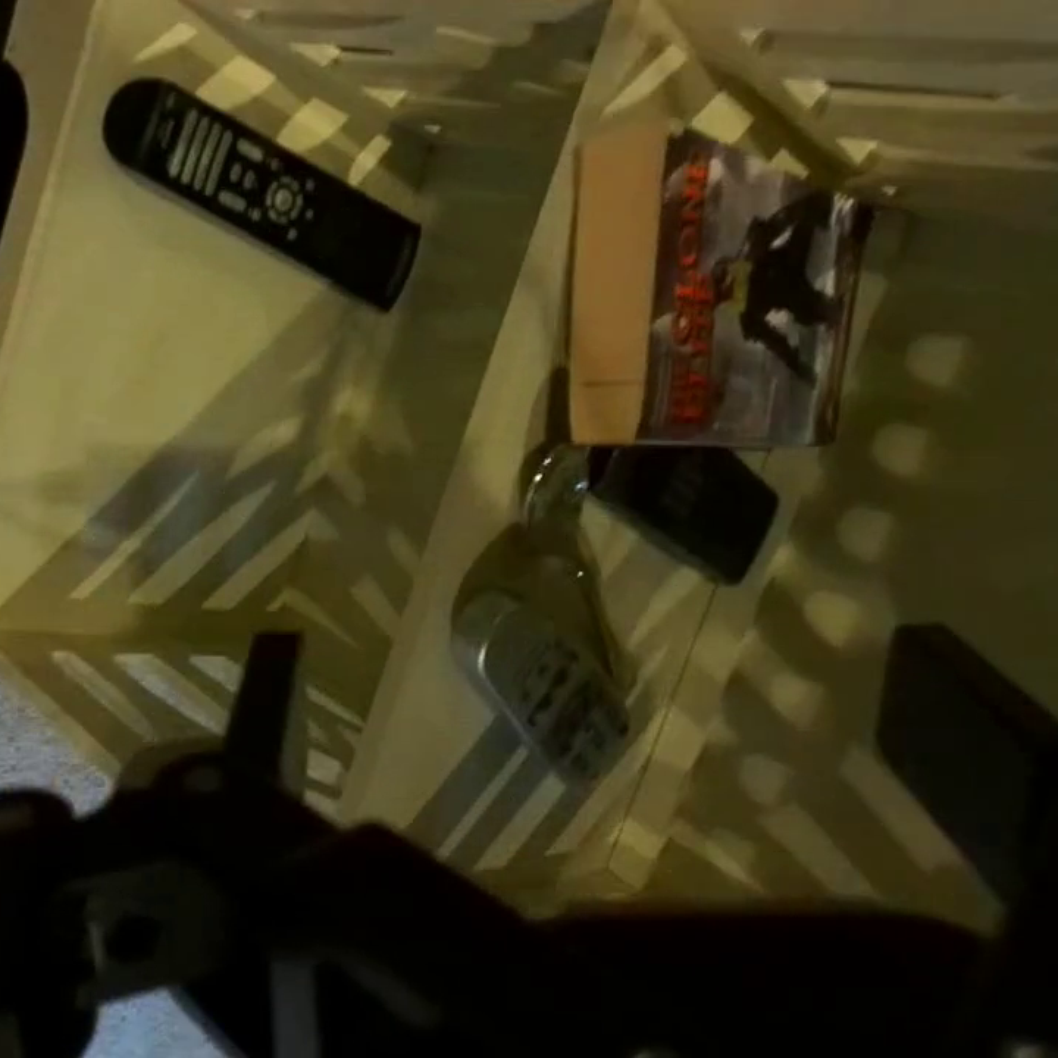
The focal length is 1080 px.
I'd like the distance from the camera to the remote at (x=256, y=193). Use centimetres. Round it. 62 cm
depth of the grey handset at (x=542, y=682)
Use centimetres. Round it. 44 cm
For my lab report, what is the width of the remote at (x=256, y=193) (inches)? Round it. 2 in
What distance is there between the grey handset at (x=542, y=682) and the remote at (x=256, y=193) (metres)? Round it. 0.35 m
